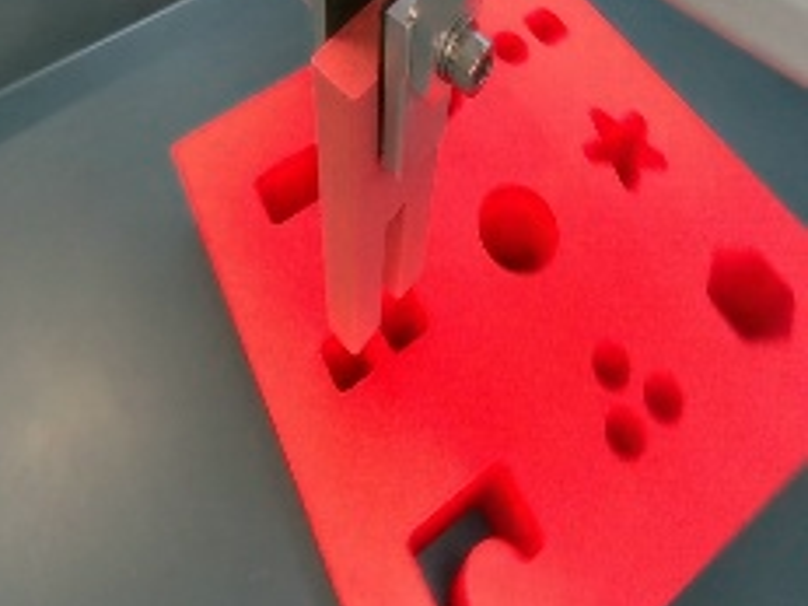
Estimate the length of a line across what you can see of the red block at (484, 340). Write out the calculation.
Actual span ≈ 23.1 cm
Edge pixels: (275, 421), (794, 222)
Span in the image = √((794 - 275)² + (421 - 222)²) = 556 px
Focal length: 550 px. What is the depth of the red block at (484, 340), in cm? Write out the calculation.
Distance from the camera = focal length · actual span / span in the image = 550 · 23.1 / 556 = 22.9 cm
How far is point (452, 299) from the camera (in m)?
0.225
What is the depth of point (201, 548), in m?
0.231
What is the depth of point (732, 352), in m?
0.211
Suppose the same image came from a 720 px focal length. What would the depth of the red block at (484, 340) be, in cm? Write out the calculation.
Distance from the camera = focal length · actual span / span in the image = 720 · 23.1 / 556 = 29.9 cm
